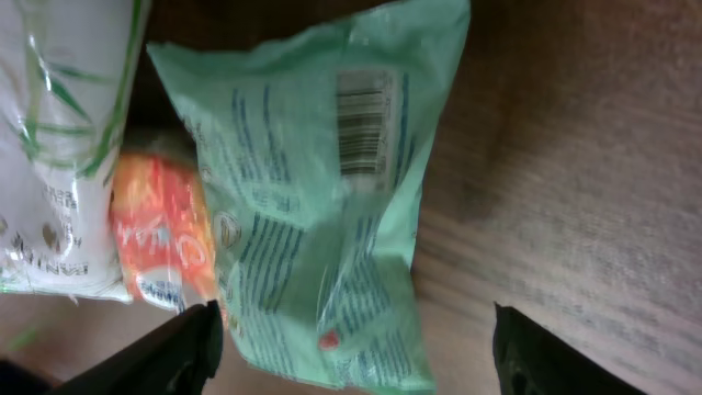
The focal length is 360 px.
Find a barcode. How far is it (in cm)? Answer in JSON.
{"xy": [364, 92], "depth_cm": 7.7}
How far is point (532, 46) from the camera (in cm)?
8.5
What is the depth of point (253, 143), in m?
0.086
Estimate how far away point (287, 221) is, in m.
0.098
